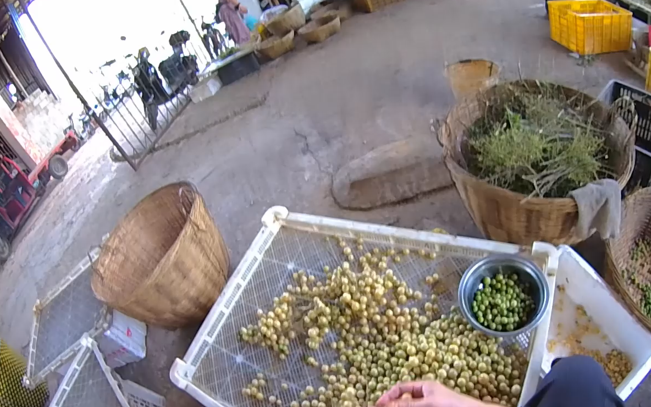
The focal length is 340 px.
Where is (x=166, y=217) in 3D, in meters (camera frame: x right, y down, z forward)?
(-0.772, 0.052, 1.515)

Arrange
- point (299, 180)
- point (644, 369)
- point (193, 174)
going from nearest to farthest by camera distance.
point (644, 369), point (299, 180), point (193, 174)

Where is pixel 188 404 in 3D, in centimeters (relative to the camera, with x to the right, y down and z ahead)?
(-54.9, 75.1, 106.1)

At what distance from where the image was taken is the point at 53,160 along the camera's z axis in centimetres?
624.3

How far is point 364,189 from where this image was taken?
1459 millimetres

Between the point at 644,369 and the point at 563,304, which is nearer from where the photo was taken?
the point at 644,369

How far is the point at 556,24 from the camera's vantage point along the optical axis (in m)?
1.616

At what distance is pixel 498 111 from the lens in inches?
39.36

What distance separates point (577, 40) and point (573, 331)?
1.815m

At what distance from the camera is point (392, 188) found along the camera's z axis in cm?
137.7

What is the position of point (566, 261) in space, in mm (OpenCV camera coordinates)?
(678, 150, 770)

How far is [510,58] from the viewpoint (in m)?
1.719

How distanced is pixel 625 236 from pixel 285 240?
111.7 centimetres

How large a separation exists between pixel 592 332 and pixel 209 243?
4.300 feet

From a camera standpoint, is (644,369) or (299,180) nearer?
(644,369)

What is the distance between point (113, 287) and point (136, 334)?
0.262m

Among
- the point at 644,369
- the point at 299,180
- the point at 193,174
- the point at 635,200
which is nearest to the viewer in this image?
the point at 644,369

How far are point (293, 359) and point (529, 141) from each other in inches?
29.22

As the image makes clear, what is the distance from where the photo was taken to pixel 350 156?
166.8 cm

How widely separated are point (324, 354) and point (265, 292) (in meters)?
0.274

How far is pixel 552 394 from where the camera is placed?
33.8 centimetres

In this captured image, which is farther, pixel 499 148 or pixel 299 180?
pixel 299 180

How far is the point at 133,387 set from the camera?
40.31 inches
